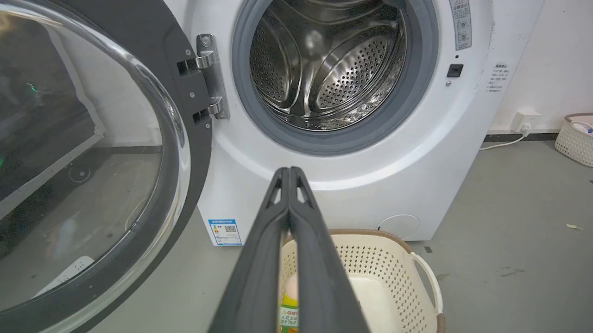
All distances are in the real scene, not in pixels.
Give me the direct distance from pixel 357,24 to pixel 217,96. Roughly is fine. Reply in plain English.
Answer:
The direct distance between pixel 357,24 and pixel 217,96 works out to 46 cm.
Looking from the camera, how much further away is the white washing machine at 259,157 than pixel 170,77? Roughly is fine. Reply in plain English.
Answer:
Relative to pixel 170,77, the white washing machine at 259,157 is further back by 18 cm.
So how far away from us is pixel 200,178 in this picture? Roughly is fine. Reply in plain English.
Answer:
The distance from the camera to pixel 200,178 is 38 cm.
